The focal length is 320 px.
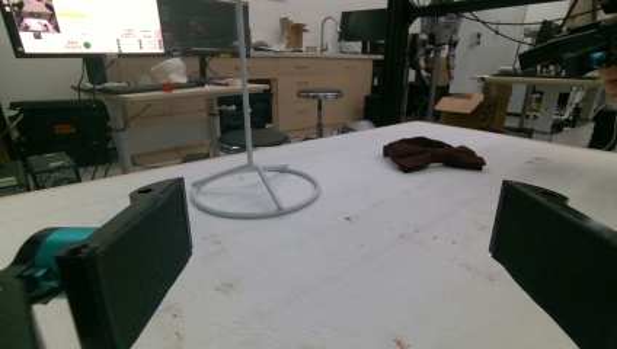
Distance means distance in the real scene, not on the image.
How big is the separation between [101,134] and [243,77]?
247.3 centimetres

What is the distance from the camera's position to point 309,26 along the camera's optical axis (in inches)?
132.18

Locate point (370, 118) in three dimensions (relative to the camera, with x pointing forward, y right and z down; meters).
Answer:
(3.462, 0.675, -0.614)

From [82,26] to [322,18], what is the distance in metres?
2.591

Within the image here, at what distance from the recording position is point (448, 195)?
1.108 ft

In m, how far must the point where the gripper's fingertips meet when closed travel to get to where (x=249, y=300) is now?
0.112

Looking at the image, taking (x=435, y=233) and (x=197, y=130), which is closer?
(x=435, y=233)

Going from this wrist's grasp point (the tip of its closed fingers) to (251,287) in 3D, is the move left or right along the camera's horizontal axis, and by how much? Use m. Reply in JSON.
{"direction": "left", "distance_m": 0.046}

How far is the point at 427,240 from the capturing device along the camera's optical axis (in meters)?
0.255

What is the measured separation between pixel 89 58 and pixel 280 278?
1734 mm

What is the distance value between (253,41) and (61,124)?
174.2cm

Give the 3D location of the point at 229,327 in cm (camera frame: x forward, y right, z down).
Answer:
(17.0, -4.3, 8.3)

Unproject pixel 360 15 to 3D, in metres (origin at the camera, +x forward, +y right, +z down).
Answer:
(3.403, 0.556, -1.725)

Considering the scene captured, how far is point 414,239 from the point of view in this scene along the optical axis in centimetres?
25.6

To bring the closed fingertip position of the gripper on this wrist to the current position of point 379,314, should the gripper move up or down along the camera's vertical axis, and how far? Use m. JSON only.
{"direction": "down", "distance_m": 0.073}

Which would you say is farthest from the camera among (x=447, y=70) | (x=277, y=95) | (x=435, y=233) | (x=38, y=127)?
(x=447, y=70)

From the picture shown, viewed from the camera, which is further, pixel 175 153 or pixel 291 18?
pixel 291 18

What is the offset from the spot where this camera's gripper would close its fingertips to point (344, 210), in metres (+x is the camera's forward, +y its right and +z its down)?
(0.190, 0.024, 0.027)

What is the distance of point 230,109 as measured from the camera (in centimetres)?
238.4

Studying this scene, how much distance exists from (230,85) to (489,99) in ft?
5.814

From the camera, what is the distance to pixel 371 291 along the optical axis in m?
0.197

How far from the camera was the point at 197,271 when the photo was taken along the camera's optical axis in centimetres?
21.6

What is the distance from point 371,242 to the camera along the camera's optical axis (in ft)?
0.823

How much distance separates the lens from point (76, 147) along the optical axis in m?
2.277

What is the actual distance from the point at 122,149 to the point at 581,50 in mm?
1803

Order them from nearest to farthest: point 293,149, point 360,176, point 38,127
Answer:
point 360,176 < point 293,149 < point 38,127

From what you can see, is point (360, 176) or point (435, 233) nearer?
point (435, 233)
